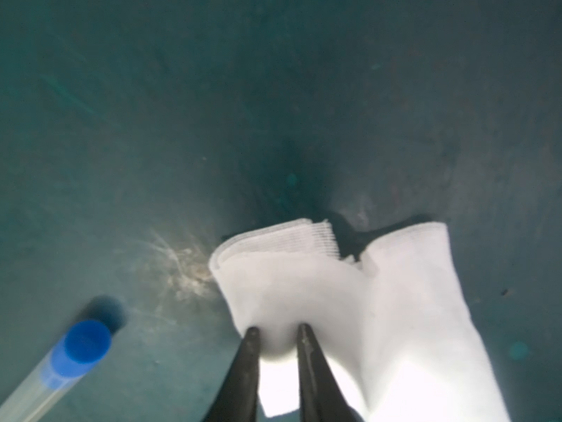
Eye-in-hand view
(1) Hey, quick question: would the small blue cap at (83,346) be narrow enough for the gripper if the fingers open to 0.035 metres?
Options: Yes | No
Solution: Yes
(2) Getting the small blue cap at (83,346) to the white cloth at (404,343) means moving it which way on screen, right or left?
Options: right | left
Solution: right
